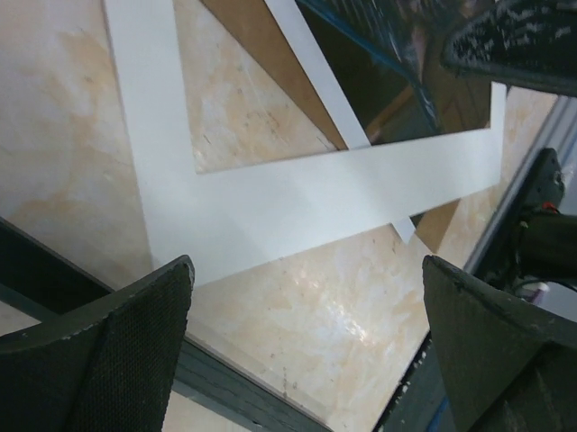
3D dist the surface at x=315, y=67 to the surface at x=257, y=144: 5 centimetres
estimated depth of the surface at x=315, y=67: 20 centimetres
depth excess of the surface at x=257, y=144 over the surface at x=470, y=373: 8 centimetres
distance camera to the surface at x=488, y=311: 9 centimetres
